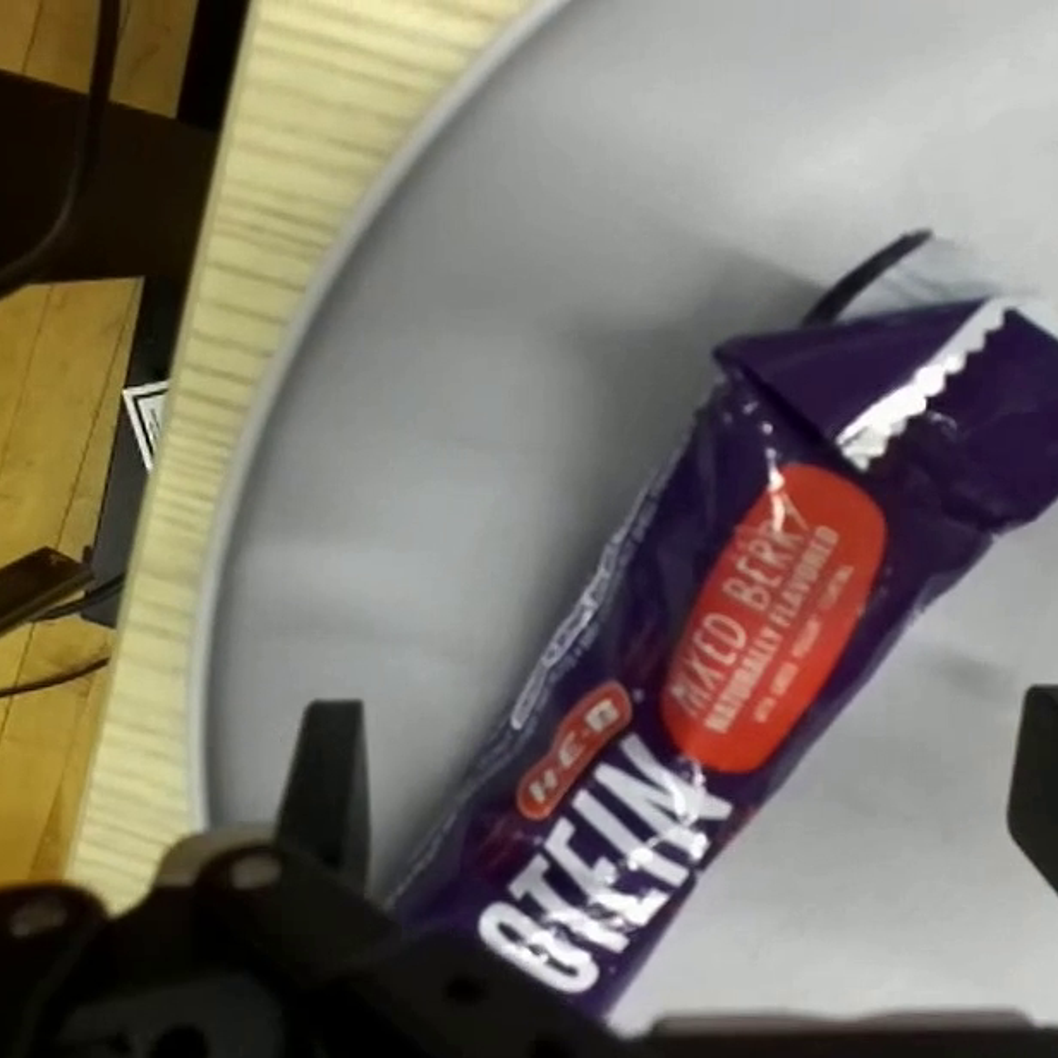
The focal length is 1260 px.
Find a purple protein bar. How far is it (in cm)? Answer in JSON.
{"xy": [900, 426], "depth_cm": 14.3}
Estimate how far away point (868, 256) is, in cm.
16.6
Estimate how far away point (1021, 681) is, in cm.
17.8
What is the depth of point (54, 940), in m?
0.106
